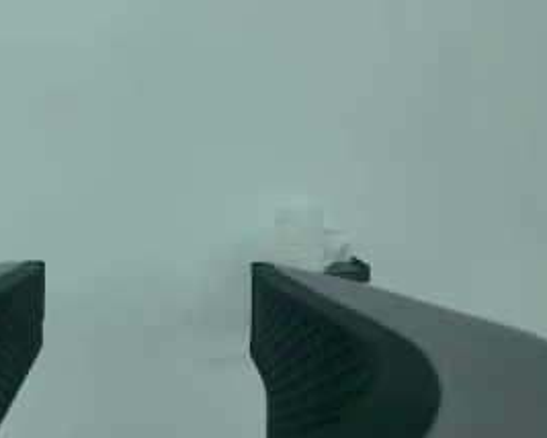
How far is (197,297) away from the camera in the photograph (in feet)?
1.869

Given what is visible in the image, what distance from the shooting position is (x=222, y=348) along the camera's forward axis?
57.7cm

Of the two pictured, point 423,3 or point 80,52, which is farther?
point 423,3

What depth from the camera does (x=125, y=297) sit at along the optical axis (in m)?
0.560

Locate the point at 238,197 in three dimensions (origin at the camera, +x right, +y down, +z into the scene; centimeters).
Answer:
(-6.0, -3.7, 56.7)

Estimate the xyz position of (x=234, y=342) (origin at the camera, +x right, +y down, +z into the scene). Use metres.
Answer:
(-0.059, 0.223, 0.577)

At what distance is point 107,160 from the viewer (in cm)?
54.2

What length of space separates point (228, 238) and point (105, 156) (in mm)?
289

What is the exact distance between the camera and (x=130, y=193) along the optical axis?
21.64 inches

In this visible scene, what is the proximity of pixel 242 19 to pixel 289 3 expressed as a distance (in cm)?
10.7

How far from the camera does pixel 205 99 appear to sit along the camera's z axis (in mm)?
554

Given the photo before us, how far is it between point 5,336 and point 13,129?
719 millimetres

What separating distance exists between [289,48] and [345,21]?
0.133 meters

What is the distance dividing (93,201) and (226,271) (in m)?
0.290

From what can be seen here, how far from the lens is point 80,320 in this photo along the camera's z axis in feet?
1.823

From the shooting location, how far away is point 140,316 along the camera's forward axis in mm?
565

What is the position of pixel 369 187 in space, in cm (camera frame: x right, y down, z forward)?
(17.1, -5.1, 58.4)

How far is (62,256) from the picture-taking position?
21.47 inches

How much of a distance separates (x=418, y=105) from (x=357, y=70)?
0.134 meters
